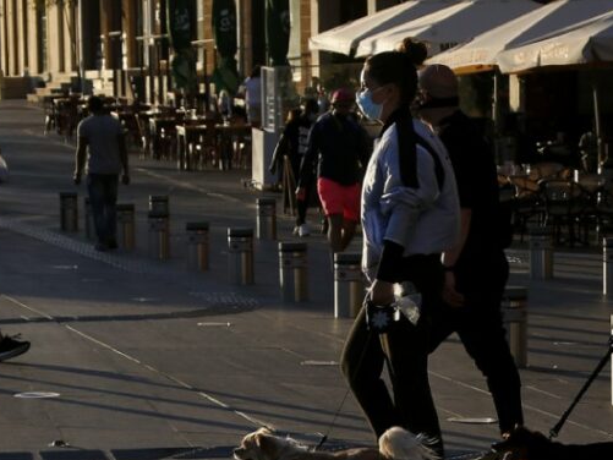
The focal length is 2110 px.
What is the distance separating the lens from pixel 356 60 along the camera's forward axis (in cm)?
4076

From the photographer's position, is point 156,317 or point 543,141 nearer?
point 156,317

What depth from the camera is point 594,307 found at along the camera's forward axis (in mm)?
16509

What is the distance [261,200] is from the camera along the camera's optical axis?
23462 mm

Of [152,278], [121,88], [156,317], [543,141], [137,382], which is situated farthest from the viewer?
[121,88]

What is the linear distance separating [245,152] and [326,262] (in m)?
17.3

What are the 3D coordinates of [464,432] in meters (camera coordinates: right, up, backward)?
(0.80, -1.03, -10.72)

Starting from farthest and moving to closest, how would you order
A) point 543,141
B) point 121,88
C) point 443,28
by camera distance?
1. point 121,88
2. point 543,141
3. point 443,28

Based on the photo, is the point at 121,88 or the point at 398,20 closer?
the point at 398,20

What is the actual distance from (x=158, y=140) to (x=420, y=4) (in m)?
13.2

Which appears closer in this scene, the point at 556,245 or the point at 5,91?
the point at 556,245

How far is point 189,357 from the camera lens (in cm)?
1369

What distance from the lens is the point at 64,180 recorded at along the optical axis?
35152mm

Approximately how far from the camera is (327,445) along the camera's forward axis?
10.3 m

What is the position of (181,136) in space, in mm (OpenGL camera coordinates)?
(-2245, 1686, -38122)

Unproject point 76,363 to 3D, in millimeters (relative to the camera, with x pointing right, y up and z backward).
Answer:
(-1447, -842, -13405)

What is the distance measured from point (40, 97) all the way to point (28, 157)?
28.0 metres

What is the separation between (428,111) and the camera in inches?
361

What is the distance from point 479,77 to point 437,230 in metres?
25.6

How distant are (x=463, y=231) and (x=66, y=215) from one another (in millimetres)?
17008

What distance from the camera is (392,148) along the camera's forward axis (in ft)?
27.4

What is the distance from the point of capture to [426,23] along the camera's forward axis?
26.2 m

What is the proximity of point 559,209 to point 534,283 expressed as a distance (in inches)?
146
